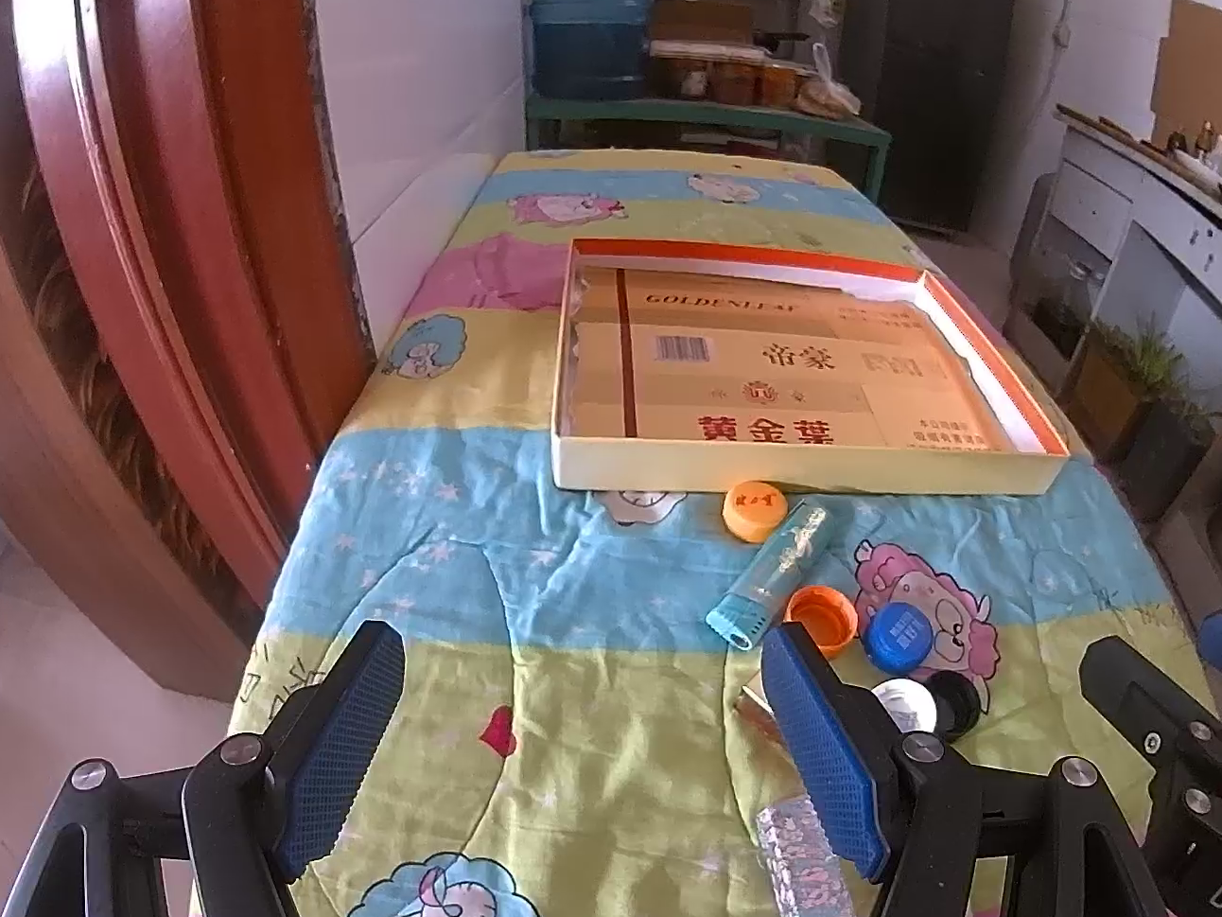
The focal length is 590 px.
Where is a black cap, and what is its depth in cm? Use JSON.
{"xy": [957, 698], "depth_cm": 18.7}
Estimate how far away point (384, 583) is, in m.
0.24
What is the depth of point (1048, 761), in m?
0.17
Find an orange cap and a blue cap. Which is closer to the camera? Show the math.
Orange cap: at (752, 505), depth ≈ 25.9 cm
Blue cap: at (899, 634), depth ≈ 20.8 cm
Comparison: 20.8 < 25.9
Closer: blue cap
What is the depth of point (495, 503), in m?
0.27
